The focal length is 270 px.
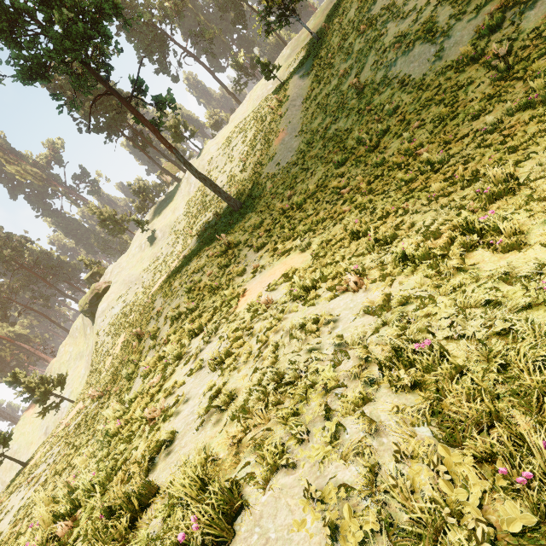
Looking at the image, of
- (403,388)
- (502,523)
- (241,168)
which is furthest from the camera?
(241,168)

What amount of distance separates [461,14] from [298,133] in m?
10.2

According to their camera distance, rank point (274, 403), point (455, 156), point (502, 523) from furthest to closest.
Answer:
point (455, 156), point (274, 403), point (502, 523)

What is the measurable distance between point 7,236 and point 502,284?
77388mm

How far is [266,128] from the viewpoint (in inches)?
977

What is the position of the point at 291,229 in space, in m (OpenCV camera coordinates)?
(0.75, -1.81, 11.23)

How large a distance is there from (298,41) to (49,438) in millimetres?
49056

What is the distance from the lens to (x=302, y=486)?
2.13 meters

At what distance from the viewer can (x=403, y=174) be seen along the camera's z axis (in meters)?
8.65

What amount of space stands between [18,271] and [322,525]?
8424cm

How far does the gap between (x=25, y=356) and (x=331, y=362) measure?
8811cm

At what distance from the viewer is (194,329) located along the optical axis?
8289mm

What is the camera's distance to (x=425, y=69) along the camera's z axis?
38.2 feet

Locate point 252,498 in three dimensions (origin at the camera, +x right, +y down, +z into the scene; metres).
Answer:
(-0.17, 1.86, 2.26)

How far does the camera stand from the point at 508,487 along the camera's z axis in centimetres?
156

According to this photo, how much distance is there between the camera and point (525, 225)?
3893mm

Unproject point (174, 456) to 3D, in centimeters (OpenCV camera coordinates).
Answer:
(-126, 235, 349)

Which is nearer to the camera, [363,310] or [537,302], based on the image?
[537,302]

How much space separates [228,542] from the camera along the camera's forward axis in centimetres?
204

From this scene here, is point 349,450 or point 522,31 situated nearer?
point 349,450

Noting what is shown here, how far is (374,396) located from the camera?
2537 mm

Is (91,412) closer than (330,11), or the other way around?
(91,412)

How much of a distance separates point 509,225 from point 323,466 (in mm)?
3771
